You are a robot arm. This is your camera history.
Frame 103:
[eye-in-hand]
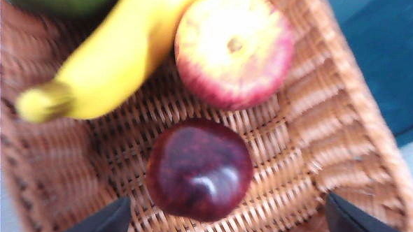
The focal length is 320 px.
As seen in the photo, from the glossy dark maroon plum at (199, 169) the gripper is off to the right.
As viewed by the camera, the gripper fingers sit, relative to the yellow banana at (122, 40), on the right.
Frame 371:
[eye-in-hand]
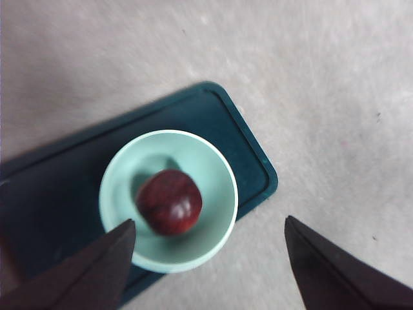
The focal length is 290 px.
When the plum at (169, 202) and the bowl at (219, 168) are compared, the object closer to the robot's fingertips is the plum.
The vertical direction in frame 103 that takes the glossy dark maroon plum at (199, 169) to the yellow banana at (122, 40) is up.
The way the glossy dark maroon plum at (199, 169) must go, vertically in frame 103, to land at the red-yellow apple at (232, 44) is up.
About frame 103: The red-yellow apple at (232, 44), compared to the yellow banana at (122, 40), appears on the right side in the image.
